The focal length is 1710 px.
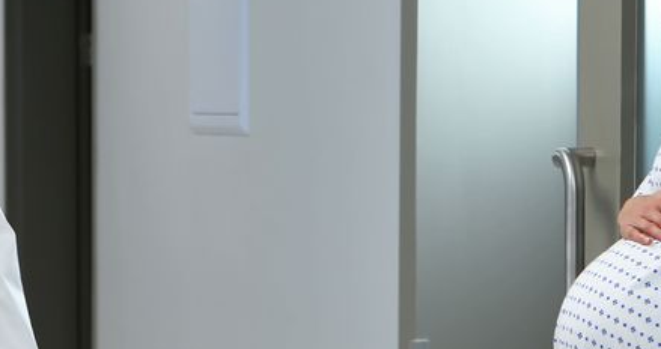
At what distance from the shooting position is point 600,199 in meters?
2.64

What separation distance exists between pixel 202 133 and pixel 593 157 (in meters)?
1.91

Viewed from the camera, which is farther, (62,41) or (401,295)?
(62,41)

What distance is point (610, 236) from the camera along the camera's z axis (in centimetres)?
263

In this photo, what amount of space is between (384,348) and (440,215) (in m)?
0.33

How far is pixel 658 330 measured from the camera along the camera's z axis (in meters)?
2.09

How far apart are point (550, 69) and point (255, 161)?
102 centimetres

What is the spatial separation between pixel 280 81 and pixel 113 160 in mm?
1267

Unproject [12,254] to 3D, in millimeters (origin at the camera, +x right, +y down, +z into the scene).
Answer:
(-411, 104, 2206)

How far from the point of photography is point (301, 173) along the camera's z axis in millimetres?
3857

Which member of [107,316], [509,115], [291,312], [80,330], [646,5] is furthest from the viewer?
[80,330]

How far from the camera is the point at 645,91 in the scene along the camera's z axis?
2609mm

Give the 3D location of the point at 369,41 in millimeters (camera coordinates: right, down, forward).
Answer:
(80, -273, 3517)

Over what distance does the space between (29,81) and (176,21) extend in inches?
59.1

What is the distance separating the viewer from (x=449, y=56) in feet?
10.7

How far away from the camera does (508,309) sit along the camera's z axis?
3.27 m

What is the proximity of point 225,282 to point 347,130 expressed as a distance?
2.71 ft

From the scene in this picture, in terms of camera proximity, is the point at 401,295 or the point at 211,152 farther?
the point at 211,152

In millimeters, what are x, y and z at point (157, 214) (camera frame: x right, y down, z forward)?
(-483, 111, 4765)

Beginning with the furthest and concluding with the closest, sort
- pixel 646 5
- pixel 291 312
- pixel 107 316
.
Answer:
pixel 107 316 → pixel 291 312 → pixel 646 5

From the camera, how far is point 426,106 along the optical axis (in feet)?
10.8

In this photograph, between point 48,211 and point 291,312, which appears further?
point 48,211

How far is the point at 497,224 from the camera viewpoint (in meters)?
3.30
